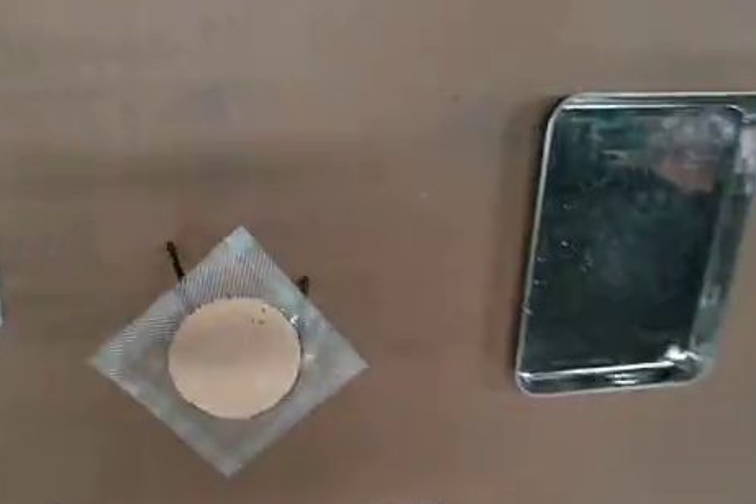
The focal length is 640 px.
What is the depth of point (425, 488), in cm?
62.1
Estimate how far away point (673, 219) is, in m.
0.558
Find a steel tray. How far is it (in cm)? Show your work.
Position in the image: (642, 240)
Edges: (623, 389), (665, 92)
Size in the image = √((665 - 623)² + (389 - 92)²) = 300 px
True size ≈ 26.8 cm
Depth = focal length · true size / size in the image = 640 · 26.8 / 300 = 57.2 cm
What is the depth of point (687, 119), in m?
0.527
